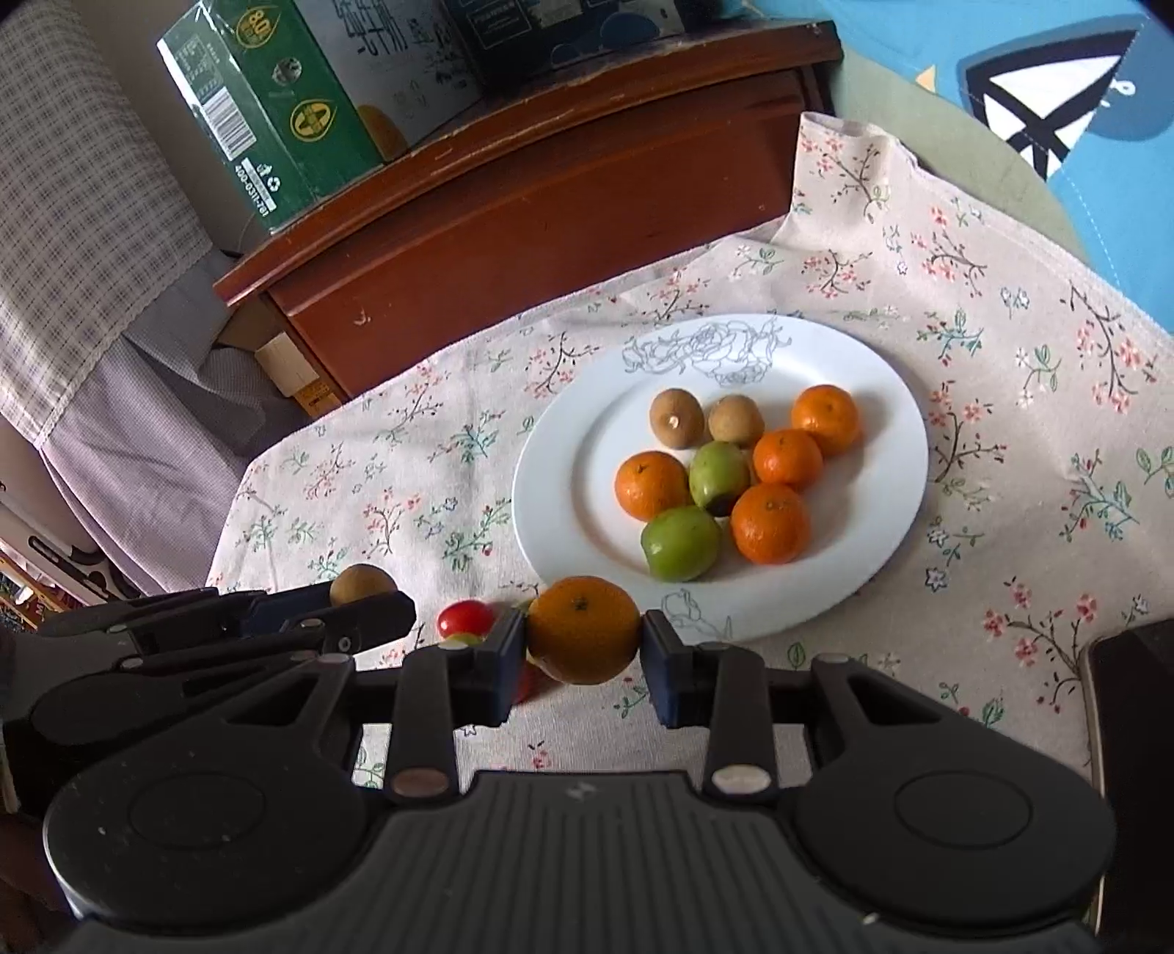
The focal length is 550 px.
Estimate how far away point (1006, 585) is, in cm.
16.3
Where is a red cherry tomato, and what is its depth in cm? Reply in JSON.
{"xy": [470, 614], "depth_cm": 24.3}
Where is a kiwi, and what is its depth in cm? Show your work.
Position in the image: (674, 415)
Edges: (649, 419), (704, 419)
Apparent span = 704 - 649 = 55 px
True span ≈ 2.6 cm
Distance from the camera = focal length * true span / apparent span = 550 * 2.6 / 55 = 26.0 cm
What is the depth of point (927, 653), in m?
0.17
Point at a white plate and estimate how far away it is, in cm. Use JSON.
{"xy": [572, 528], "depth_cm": 25.8}
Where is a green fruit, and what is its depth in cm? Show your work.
Position in the image: (682, 538)
Edges: (645, 556), (720, 531)
Apparent span = sqrt((720 - 645)^2 + (556 - 531)^2) = 79 px
True span ≈ 3.1 cm
Distance from the camera = focal length * true span / apparent span = 550 * 3.1 / 79 = 21.6 cm
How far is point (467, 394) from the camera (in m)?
0.38
